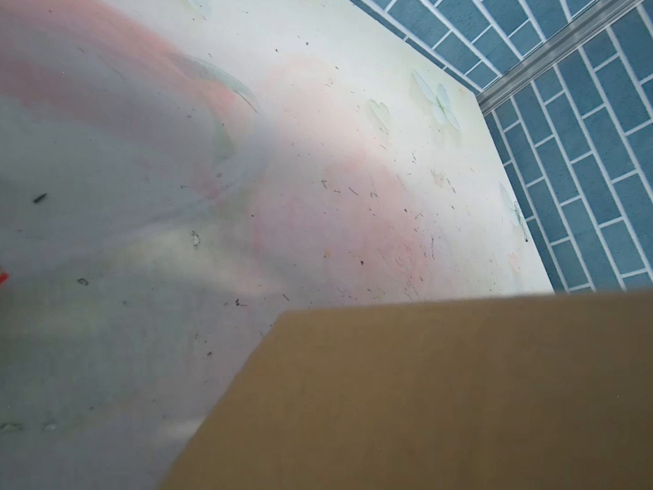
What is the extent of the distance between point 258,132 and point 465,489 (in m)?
0.21

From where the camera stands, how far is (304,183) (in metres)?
0.22

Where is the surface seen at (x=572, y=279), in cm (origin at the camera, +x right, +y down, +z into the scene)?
(49.8, 6.6, 56.6)

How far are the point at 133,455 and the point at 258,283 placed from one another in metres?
0.09

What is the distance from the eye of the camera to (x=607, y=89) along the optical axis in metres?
0.53

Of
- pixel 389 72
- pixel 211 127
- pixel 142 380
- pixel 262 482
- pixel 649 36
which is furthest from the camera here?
pixel 649 36

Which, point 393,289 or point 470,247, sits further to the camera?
point 470,247

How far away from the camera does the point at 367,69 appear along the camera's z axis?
0.35m

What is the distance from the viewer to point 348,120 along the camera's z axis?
29.0 centimetres

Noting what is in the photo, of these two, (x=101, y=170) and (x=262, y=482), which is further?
(x=101, y=170)

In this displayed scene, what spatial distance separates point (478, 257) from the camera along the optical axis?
36.8cm

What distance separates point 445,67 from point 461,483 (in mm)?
638

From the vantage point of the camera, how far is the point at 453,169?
1.356 ft

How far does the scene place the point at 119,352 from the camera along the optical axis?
123 mm

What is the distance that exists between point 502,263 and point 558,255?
28.4 centimetres

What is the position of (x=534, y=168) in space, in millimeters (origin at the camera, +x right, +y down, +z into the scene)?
(441, -149, 615)

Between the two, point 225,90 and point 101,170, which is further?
point 225,90

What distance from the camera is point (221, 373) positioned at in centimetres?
14.1

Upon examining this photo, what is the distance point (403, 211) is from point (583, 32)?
0.56 m

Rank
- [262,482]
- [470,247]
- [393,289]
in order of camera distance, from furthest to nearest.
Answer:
[470,247] → [393,289] → [262,482]

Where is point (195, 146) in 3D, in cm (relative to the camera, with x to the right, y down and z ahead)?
(-7.3, -5.1, 18.0)

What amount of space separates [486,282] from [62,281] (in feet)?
1.25

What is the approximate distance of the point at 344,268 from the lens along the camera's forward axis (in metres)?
0.21
